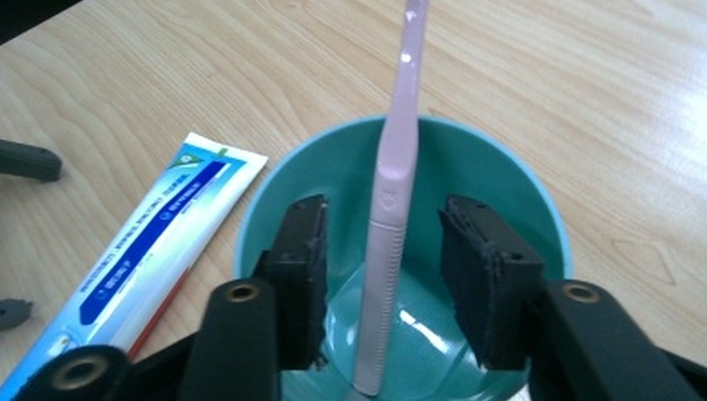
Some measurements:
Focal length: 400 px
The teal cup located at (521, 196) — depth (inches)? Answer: approximately 4.5 in
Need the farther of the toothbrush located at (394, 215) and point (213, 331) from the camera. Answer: the toothbrush located at (394, 215)
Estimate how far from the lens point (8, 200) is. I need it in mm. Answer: approximately 254 mm
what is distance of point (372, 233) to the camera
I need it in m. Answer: approximately 0.129 m
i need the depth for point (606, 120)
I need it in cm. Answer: approximately 23.4 cm
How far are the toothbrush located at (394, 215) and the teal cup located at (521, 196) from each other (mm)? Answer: approximately 38 mm
